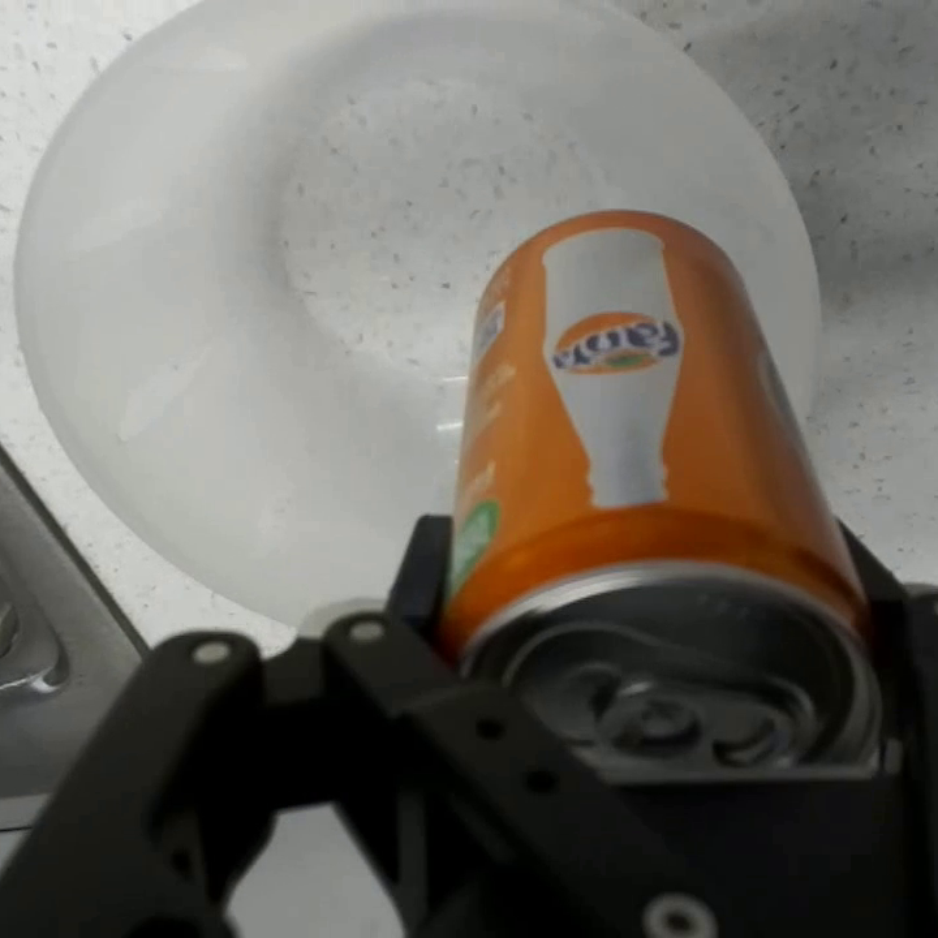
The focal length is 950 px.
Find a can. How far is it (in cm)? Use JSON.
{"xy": [657, 603], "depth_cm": 12.0}
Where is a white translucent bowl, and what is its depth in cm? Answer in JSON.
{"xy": [314, 154], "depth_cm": 29.5}
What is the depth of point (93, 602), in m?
0.434
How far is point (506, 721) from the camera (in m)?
0.094
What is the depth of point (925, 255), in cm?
30.3
